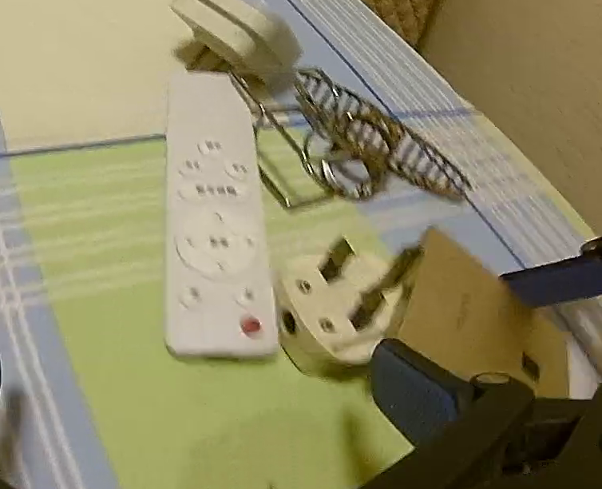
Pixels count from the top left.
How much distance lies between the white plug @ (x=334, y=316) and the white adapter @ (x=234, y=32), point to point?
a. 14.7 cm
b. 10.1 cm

a.

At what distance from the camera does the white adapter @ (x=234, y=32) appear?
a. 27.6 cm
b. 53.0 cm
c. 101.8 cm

a.

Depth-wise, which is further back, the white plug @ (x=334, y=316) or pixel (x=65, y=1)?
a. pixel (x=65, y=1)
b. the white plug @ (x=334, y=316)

a.

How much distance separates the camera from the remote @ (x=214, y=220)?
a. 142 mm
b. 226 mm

b.

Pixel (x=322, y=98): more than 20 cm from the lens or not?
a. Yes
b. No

a.

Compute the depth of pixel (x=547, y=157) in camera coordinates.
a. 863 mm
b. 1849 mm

a.

